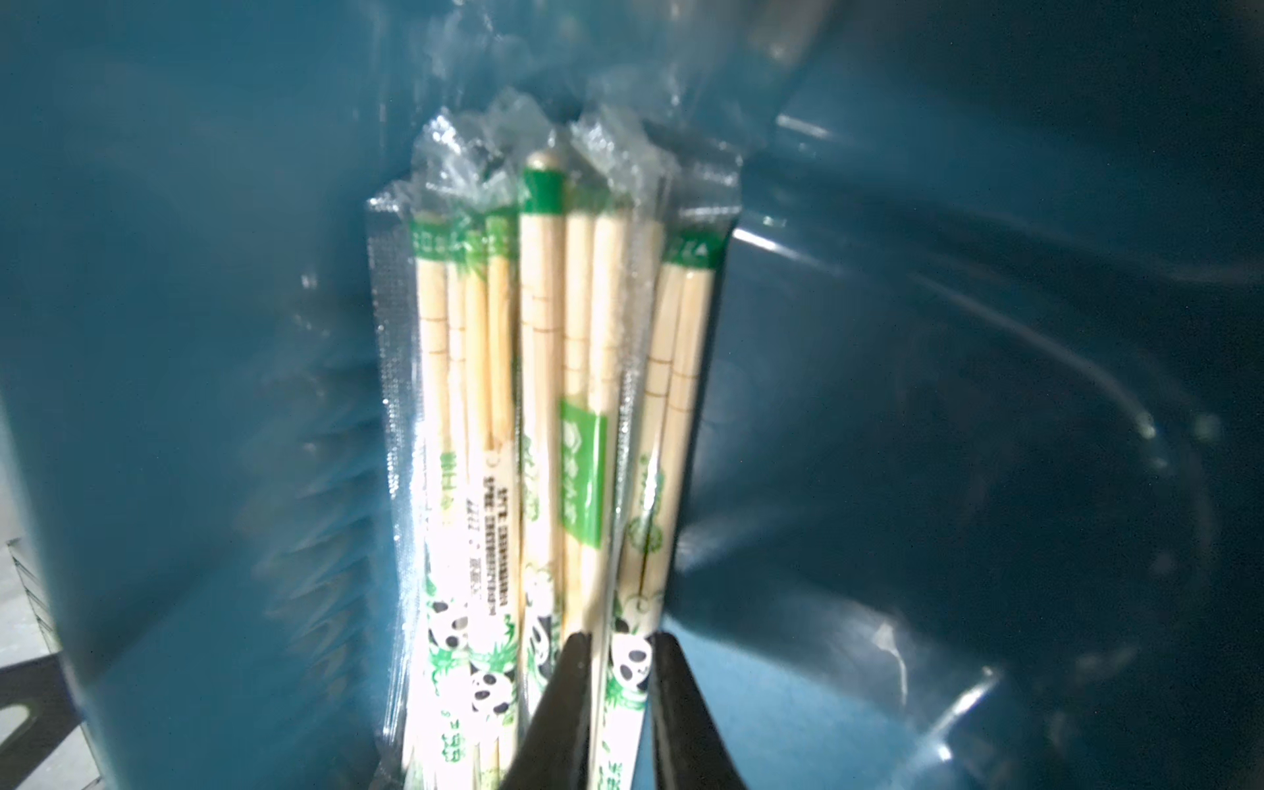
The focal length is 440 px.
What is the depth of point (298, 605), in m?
0.11
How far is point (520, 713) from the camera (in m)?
0.10
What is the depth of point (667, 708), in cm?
7.2
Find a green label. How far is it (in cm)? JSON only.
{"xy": [581, 423], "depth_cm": 8.5}
